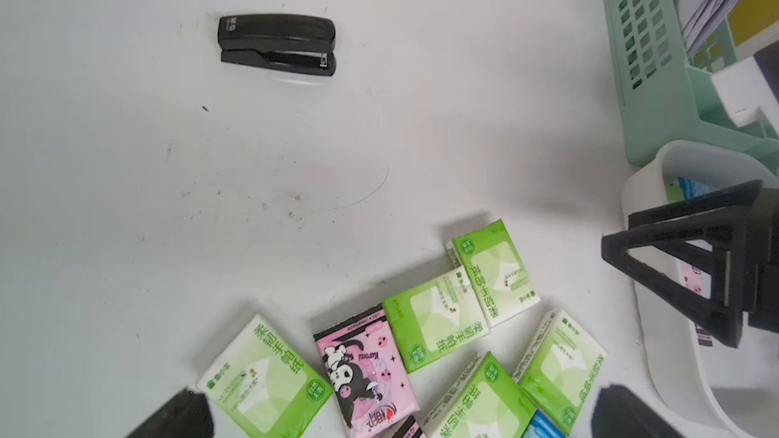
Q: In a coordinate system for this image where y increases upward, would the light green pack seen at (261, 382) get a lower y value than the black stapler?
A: yes
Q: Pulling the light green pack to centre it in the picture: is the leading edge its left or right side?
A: right
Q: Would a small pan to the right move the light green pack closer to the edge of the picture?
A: yes
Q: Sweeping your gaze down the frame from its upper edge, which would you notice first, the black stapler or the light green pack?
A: the black stapler
